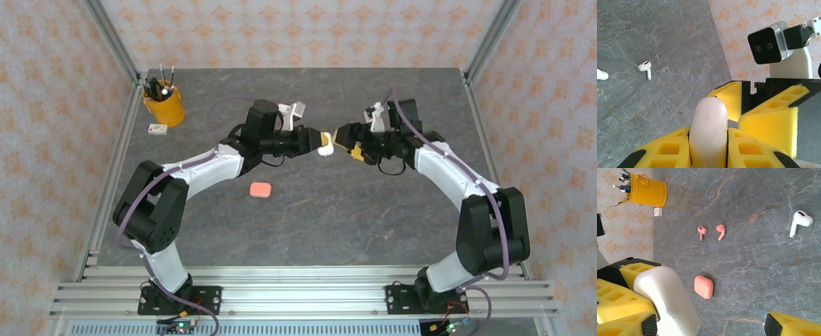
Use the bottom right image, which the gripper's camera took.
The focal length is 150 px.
A gripper closing on the yellow cup at pixel (647,191) needs an opening of about 116 millimeters.
The range from the camera to the white earbud at pixel (800,221) is 183 millimeters.
Going straight from the yellow cup at pixel (647,191) to the white earbud at pixel (800,221) covers 486 millimeters.
